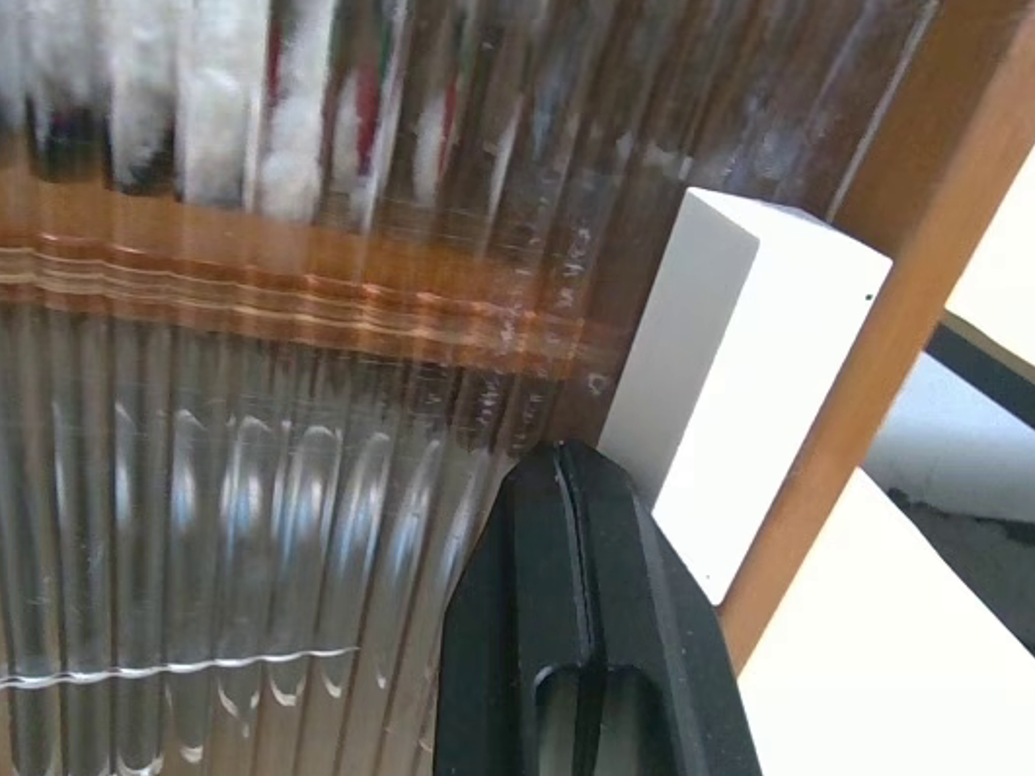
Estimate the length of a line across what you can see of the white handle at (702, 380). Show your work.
Real span: about 2.3 cm
Opposite edges: (632, 345), (806, 432)
Apparent span = sqrt((806 - 632)^2 + (432 - 345)^2) = 195 px
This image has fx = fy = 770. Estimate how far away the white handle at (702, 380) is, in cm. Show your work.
Distance = focal length * real span / apparent span = 770 * 2.3 / 195 = 9.1 cm
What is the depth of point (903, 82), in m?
0.090
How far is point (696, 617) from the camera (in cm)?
7.3
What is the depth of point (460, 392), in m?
0.108
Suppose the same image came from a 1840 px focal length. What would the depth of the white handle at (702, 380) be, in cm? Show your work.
Distance = focal length * real span / apparent span = 1840 * 2.3 / 195 = 21.7 cm
